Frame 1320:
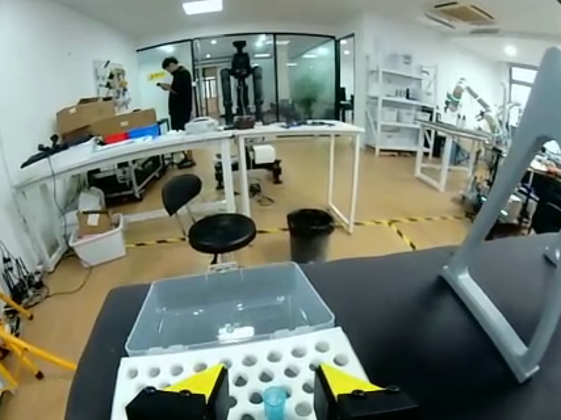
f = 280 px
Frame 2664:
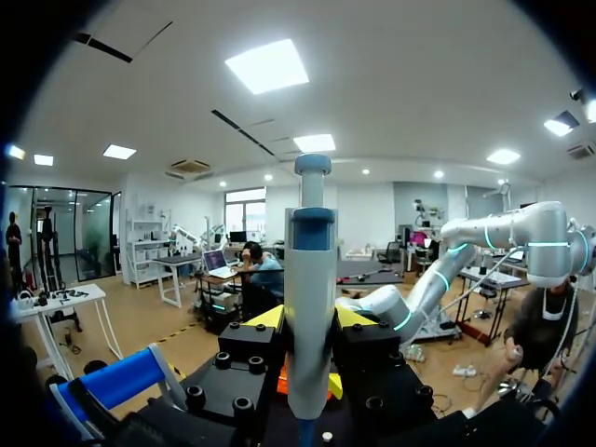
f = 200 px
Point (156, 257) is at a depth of 12 ft.
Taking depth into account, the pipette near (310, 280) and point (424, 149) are 13 ft apart.
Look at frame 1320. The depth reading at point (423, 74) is 13 ft.
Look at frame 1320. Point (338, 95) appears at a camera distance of 18 ft.
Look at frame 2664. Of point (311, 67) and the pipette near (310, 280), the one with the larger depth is point (311, 67).
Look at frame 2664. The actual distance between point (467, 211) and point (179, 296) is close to 24 ft.
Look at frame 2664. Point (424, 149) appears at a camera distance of 9 ft.
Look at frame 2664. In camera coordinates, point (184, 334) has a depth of 6 ft.
